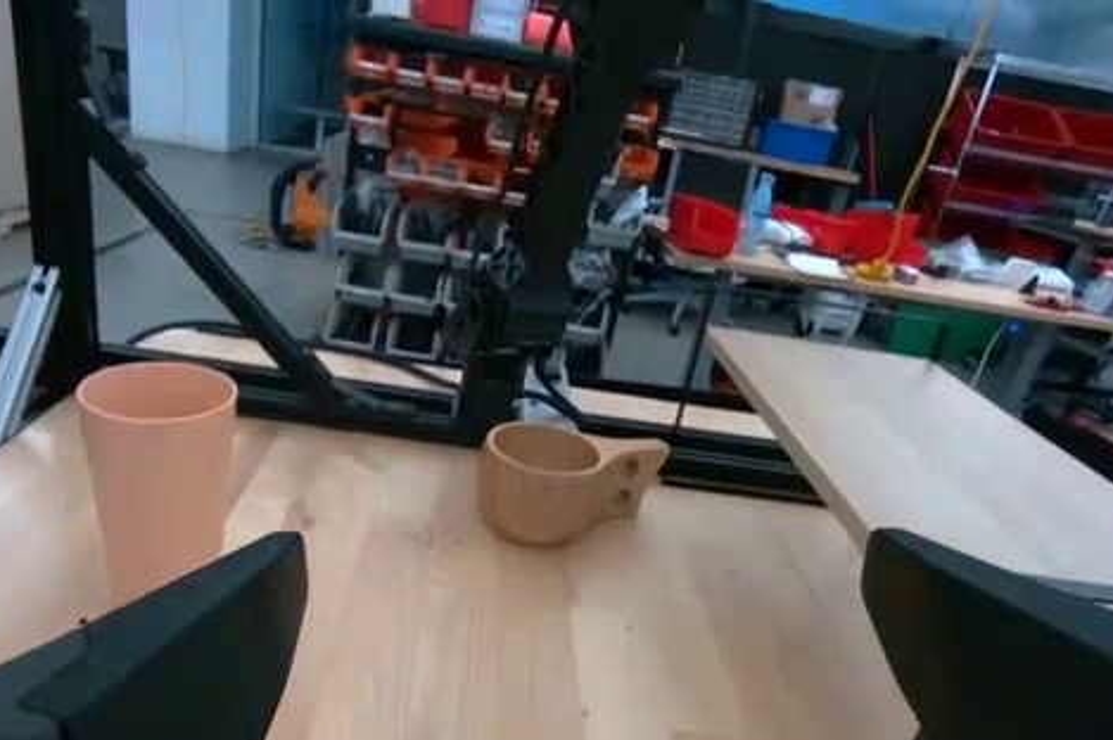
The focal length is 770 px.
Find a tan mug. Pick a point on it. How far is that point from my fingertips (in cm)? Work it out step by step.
Where the fingertips would meet: pixel (582, 561), depth: about 10.9 cm
Tan mug: pixel (565, 482), depth: about 52.8 cm
Forward = object depth - fingertip depth = 52.8 - 10.9 = 41.9 cm
Right of the fingertips: about 2.9 cm
Down from the fingertips: about 1.7 cm
Distance = sqrt(forward^2 + right^2 + down^2) = sqrt(41.9^2 + 2.9^2 + 1.7^2) = 42.0 cm
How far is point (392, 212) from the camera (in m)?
2.206
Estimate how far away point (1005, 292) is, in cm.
248.4
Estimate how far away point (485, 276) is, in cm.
63.5
